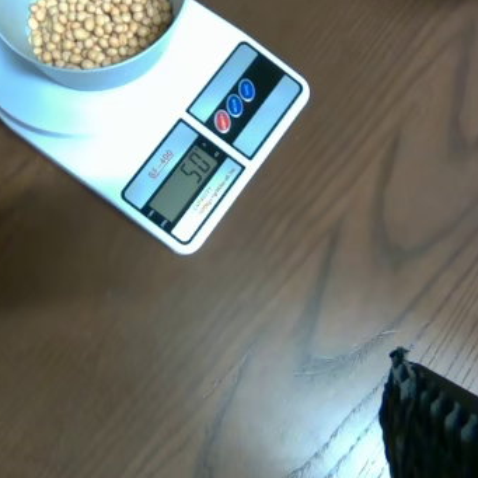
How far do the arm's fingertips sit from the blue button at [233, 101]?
About 25.2 cm
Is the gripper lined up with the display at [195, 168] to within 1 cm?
No
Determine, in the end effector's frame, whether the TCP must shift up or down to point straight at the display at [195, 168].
Down
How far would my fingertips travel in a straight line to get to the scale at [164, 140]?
About 22.7 cm
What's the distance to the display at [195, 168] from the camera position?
About 30.4 cm
